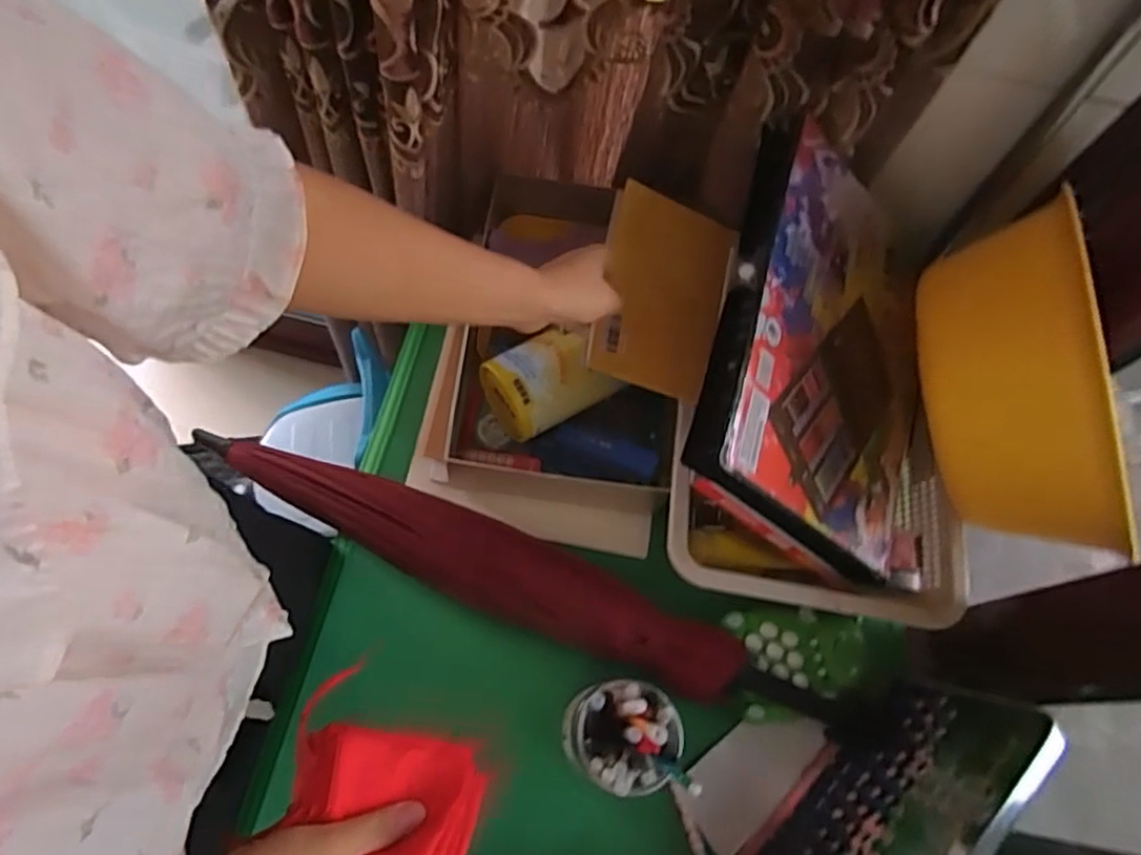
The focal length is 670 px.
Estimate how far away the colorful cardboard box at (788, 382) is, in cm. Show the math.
Edges: (797, 118), (806, 562)
Physical size ≈ 39.6 cm
Size in the image = √((806 − 797)² + (562 − 118)²) = 444 px
Distance = focal length × physical size ÷ size in the image = 670 × 39.6 ÷ 444 = 59.8 cm
